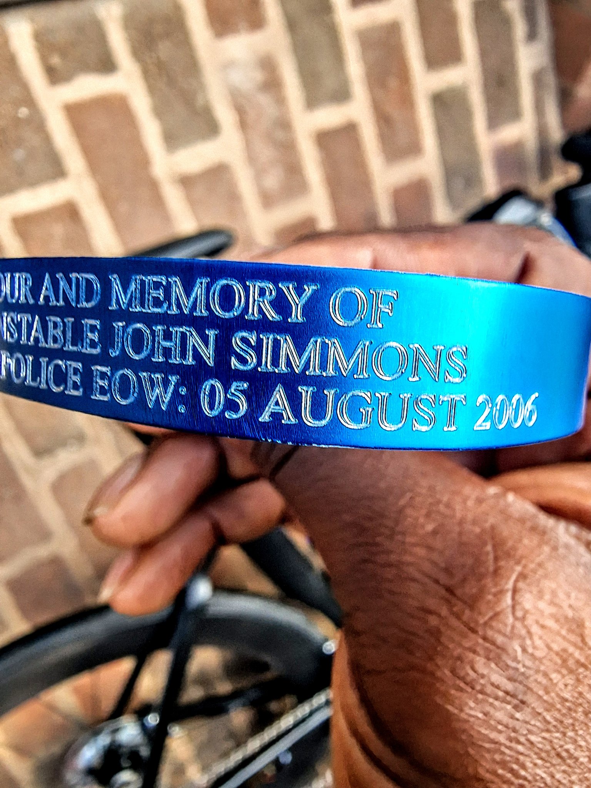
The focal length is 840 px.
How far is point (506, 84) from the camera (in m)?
1.28
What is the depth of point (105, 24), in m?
0.97
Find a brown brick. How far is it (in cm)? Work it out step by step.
Position in the image: (121, 170)
Opposite edges: (91, 99), (151, 244)
Size in pixels = √((151 − 91)² + (244 − 99)²) = 157 px
Real size ≈ 19.0 cm
Depth = focal length × real size ÷ size in pixels = 840 × 19.0 ÷ 157 = 101.7 cm
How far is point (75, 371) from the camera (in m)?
0.61
